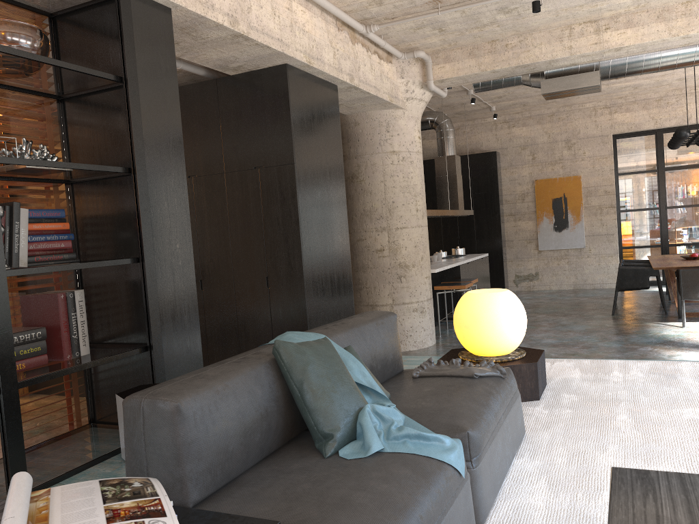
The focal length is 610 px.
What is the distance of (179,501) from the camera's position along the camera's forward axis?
1658 mm

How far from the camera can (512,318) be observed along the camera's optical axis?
368 centimetres

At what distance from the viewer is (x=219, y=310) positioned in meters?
5.62

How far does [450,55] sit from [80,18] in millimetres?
4759

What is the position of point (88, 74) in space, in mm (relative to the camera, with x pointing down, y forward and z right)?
(-999, 3217, -1387)

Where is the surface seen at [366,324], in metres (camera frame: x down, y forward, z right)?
(0.29, 2.81, 0.08)

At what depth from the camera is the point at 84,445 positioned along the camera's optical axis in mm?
3375

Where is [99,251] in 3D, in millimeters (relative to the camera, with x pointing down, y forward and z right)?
(-65, 3693, -1526)

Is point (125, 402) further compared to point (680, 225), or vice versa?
point (680, 225)

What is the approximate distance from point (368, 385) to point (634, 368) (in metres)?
2.67

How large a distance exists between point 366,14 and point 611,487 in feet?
17.2

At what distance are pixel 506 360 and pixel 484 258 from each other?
301 inches

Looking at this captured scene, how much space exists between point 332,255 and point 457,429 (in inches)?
144

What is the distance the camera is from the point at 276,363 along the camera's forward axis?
2.12 metres

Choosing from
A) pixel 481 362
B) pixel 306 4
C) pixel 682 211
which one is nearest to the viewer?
pixel 481 362

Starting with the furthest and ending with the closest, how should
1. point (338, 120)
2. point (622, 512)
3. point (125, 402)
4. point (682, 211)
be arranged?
point (682, 211) → point (338, 120) → point (125, 402) → point (622, 512)

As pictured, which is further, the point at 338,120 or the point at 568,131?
the point at 568,131

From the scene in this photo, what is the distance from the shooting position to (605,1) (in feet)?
19.9

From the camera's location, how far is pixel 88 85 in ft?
11.5

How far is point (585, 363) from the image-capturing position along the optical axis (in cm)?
443

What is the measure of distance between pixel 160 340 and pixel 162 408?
77.4 inches

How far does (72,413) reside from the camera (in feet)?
12.1

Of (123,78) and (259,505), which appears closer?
(259,505)
